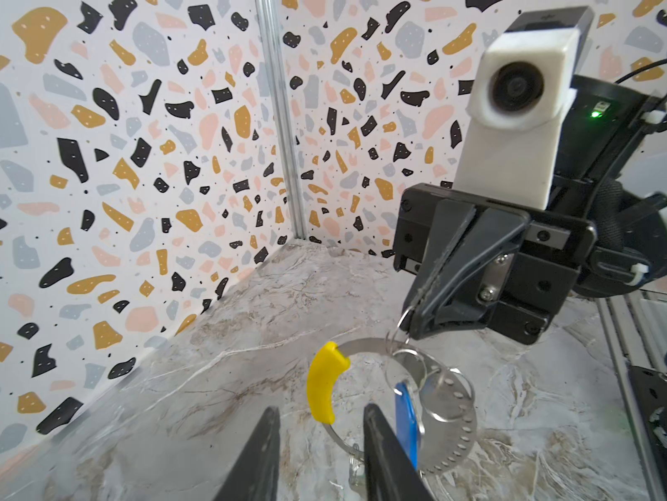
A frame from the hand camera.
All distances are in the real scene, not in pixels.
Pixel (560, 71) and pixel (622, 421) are 48.0 cm apart.
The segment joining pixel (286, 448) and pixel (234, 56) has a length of 71.1 cm.
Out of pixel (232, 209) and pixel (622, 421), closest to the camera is pixel (622, 421).
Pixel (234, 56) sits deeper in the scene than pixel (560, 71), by 50.1 cm.
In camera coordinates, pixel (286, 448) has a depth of 37.1 cm.
